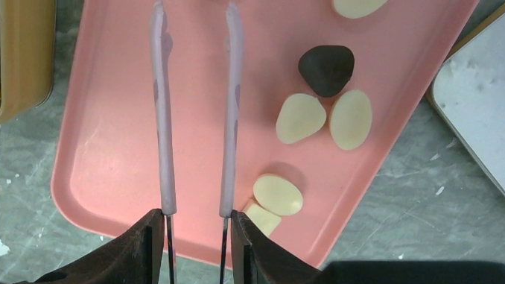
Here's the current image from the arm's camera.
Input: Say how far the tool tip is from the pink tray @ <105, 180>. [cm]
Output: 12.0 cm.
